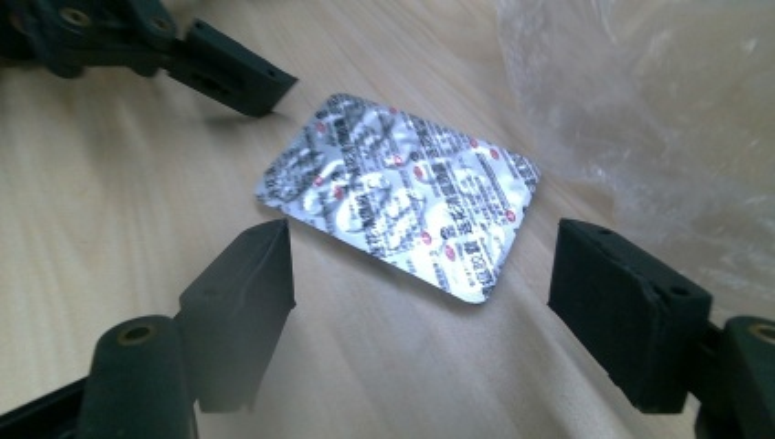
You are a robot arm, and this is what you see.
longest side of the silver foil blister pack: 8.9 cm
